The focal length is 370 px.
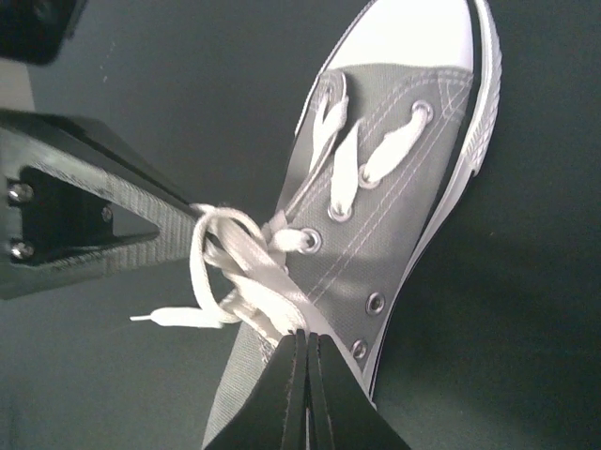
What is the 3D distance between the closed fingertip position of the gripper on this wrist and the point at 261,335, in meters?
0.032

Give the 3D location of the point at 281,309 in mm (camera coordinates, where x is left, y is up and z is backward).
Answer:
(5, -25, -109)

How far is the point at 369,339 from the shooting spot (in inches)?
5.19

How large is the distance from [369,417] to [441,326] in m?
0.114

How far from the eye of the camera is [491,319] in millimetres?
148

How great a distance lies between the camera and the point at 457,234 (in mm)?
163

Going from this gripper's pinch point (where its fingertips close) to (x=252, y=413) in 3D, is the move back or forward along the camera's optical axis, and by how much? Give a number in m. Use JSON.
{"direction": "back", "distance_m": 0.039}

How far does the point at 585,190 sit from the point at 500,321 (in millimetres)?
63

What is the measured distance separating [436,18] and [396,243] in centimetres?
9.7

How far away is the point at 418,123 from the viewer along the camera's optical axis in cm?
13.3

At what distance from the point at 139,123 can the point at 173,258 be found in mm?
211

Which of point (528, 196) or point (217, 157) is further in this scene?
point (217, 157)

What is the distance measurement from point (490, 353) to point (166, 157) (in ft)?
0.782

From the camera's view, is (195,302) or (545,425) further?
(195,302)

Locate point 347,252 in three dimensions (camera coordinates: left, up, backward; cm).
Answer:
(-1.8, -0.9, -13.0)

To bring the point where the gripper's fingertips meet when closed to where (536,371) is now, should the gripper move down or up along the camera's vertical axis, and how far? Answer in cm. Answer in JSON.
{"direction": "down", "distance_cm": 2.2}

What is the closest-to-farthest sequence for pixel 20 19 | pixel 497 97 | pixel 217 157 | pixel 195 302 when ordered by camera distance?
pixel 20 19, pixel 497 97, pixel 195 302, pixel 217 157

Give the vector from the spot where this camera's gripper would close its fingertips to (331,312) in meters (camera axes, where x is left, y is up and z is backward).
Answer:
(-0.009, 0.004, -0.031)

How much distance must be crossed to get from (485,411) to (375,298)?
0.213ft

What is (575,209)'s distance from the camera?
5.74 inches

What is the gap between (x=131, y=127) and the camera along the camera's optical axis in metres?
0.305

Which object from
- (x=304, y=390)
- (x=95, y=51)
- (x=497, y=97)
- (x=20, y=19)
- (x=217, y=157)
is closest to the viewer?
(x=304, y=390)

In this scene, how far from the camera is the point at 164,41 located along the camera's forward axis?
0.320 metres

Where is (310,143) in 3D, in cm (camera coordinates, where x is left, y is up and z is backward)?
(-0.6, 3.7, -16.4)

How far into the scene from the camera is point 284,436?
5.1cm

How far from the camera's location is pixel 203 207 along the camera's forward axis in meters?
0.136

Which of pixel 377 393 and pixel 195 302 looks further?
pixel 195 302
